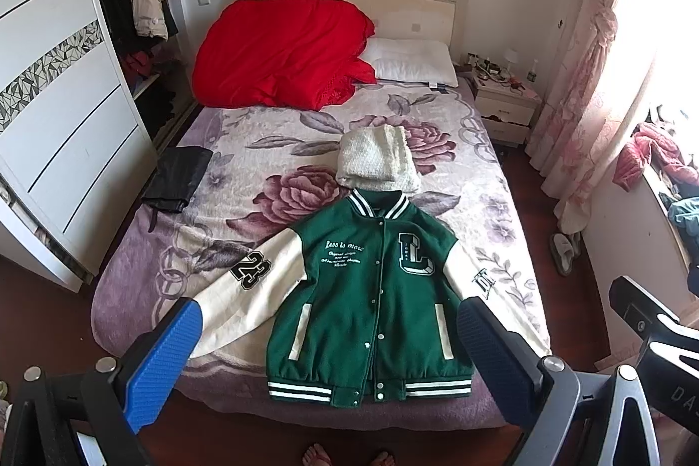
For a product photo, which of the red garment at (x=277, y=51) or the fuzzy cream garment at (x=375, y=160) would need the bigger light tent?
Answer:
the red garment
If a gripper can open just wide enough to grasp the red garment at (x=277, y=51), can it open wide enough to grasp the fuzzy cream garment at (x=375, y=160)?
Answer:
yes
